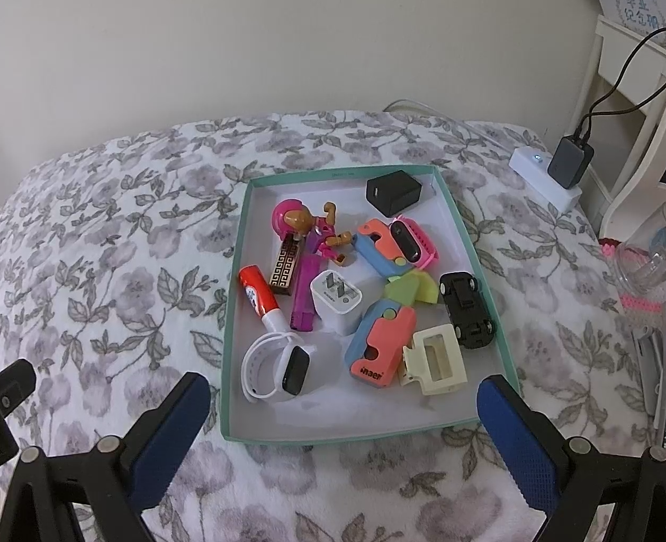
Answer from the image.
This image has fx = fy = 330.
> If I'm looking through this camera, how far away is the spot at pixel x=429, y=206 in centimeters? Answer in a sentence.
The spot at pixel x=429, y=206 appears at a camera distance of 37.6 centimetres.
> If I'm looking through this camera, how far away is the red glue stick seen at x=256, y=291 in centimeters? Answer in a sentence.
The red glue stick seen at x=256, y=291 appears at a camera distance of 28.9 centimetres.
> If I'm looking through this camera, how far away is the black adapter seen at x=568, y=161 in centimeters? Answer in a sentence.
The black adapter seen at x=568, y=161 appears at a camera distance of 33.1 centimetres.
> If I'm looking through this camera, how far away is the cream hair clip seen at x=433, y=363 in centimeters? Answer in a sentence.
The cream hair clip seen at x=433, y=363 appears at a camera distance of 24.6 centimetres.
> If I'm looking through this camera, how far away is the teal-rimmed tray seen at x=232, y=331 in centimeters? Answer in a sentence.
The teal-rimmed tray seen at x=232, y=331 appears at a camera distance of 27.4 centimetres.
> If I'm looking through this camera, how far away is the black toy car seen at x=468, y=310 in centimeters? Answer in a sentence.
The black toy car seen at x=468, y=310 appears at a camera distance of 26.7 centimetres.
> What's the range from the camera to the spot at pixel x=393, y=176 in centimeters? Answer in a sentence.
From the viewpoint of this photo, the spot at pixel x=393, y=176 is 37.1 centimetres away.
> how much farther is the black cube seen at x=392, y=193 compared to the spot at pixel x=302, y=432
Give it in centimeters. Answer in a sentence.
The additional distance from the camera to the black cube seen at x=392, y=193, beyond the spot at pixel x=302, y=432, is 11.6 centimetres.
